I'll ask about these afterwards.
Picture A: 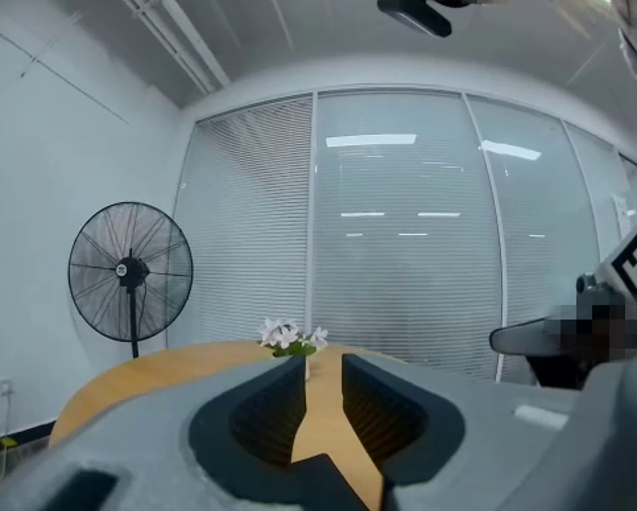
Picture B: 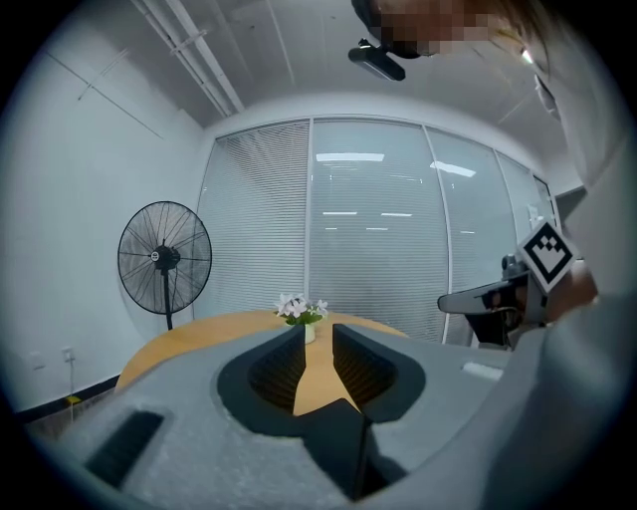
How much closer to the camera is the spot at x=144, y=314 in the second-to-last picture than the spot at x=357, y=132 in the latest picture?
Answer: 17.9 cm.
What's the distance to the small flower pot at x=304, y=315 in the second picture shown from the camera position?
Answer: ~51.1 cm.
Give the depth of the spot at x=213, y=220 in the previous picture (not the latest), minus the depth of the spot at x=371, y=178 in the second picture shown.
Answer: 16.8 cm.
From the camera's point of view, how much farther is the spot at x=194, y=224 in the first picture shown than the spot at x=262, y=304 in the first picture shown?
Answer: ~16.6 cm.
